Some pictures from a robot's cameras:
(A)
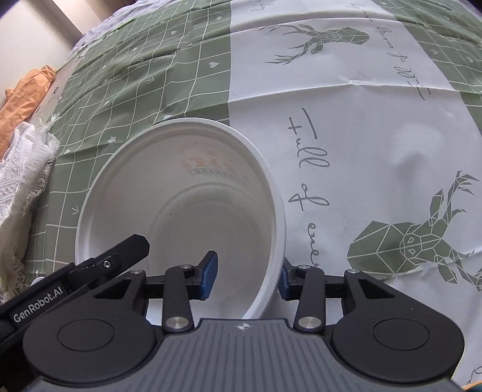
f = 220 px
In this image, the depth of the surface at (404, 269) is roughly 6 in.
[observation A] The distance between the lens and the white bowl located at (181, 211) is 7 in.
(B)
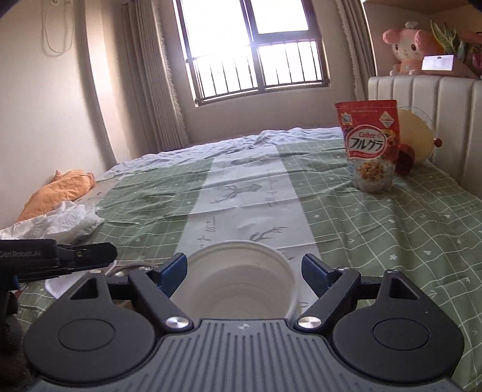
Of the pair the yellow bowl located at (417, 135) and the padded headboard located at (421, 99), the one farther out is the padded headboard.
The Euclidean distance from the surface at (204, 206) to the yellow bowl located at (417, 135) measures 28 in.
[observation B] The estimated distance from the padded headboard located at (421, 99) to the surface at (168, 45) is 94 in.
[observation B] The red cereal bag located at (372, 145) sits 21 in from the camera.
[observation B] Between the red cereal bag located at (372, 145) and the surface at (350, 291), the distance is 23 in.
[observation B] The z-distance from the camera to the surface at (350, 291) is 3 in.
